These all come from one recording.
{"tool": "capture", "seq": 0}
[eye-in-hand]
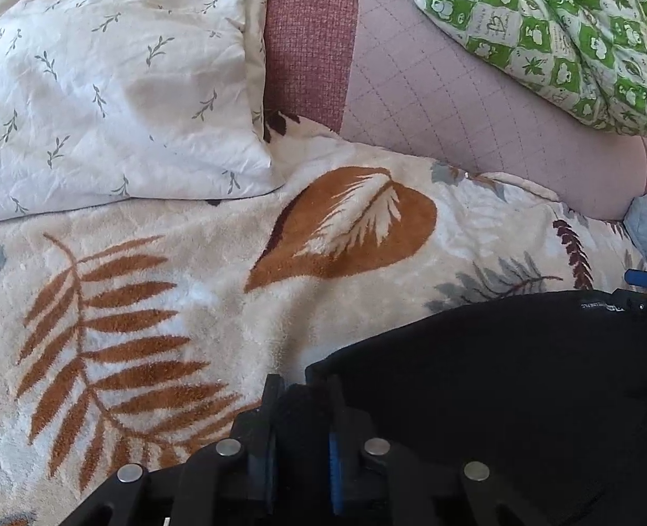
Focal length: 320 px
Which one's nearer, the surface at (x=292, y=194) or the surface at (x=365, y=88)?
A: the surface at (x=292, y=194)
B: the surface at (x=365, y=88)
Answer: A
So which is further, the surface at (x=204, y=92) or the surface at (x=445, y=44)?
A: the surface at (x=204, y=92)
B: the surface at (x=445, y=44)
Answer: B
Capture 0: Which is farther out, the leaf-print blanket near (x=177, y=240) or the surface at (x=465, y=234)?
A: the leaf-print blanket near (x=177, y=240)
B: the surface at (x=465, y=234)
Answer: B
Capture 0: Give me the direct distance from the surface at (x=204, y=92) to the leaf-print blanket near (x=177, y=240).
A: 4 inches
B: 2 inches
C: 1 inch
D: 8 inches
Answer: A
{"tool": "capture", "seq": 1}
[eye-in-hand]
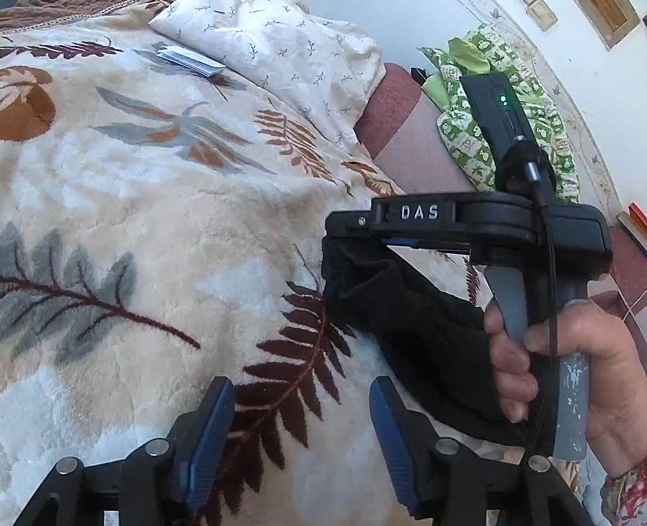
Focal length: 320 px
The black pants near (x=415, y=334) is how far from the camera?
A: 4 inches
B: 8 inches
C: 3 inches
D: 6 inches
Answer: B
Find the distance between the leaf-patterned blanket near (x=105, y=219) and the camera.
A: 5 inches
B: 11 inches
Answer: A
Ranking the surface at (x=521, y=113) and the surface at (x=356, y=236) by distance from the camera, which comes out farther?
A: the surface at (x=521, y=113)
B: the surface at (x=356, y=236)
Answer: B
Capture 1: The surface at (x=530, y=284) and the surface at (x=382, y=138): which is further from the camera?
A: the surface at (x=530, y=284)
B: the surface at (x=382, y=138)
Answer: B
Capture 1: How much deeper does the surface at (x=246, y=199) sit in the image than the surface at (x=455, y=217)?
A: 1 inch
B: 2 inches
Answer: B
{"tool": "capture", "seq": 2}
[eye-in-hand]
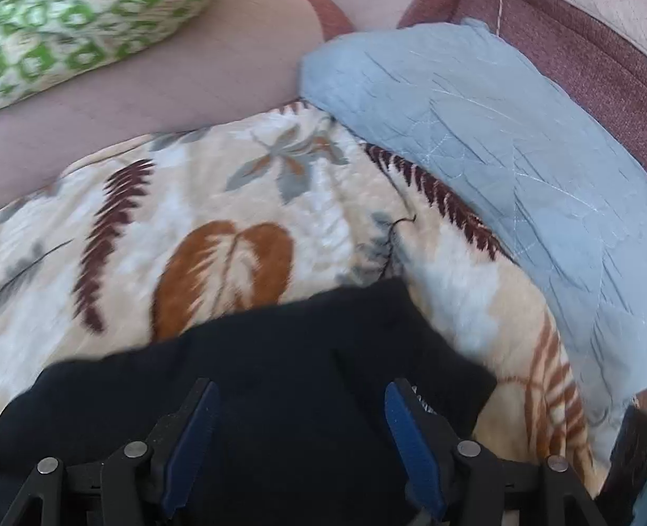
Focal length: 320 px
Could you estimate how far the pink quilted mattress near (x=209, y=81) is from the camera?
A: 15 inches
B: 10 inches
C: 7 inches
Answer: A
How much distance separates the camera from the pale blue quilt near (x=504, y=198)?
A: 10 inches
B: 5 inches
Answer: A
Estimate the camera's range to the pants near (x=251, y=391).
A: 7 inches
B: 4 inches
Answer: A
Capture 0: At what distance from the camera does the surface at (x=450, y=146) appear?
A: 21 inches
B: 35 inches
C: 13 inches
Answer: C
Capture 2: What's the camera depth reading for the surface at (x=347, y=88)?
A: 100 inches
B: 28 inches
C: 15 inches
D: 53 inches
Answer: C
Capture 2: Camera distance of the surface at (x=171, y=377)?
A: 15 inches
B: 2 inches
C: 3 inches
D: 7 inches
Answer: D
